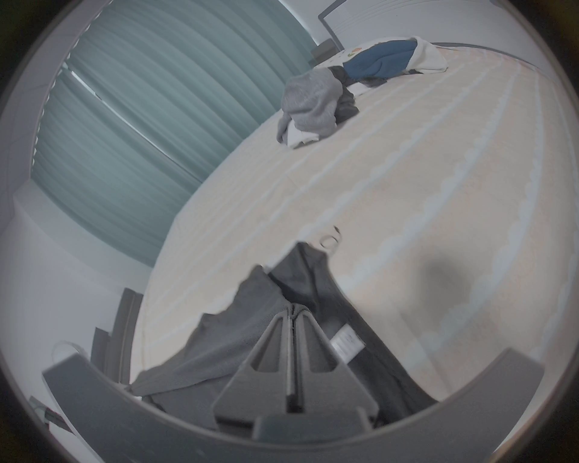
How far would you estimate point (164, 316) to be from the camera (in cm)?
33.4

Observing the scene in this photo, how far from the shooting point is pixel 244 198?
36.0cm

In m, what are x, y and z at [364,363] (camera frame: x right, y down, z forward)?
(0.051, 0.090, 0.081)

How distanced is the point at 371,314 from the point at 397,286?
0.095ft

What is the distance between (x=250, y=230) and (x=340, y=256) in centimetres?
16.8

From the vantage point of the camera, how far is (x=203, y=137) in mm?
1153

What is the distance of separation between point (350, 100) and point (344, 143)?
17.3cm

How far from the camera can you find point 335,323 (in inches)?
4.20

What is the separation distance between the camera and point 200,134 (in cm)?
112.7

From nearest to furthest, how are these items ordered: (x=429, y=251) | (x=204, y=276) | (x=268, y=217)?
(x=429, y=251)
(x=268, y=217)
(x=204, y=276)

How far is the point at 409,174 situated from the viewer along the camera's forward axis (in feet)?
0.446

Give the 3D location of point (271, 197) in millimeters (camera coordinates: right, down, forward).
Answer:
(-32, -63, 279)

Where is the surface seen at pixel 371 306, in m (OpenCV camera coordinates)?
(0.063, 0.057, 0.105)

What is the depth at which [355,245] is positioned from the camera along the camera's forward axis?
0.456 ft

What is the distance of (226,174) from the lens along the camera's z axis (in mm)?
696

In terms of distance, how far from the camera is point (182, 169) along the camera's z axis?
126.4cm

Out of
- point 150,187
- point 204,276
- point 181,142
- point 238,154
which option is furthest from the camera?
point 150,187

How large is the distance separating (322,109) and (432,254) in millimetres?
292

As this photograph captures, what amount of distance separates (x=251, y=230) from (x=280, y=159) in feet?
0.657

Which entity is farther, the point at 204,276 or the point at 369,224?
the point at 204,276

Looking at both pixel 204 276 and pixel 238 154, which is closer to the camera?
pixel 204 276

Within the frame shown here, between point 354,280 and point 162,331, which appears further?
point 162,331

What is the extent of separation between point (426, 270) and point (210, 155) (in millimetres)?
1628
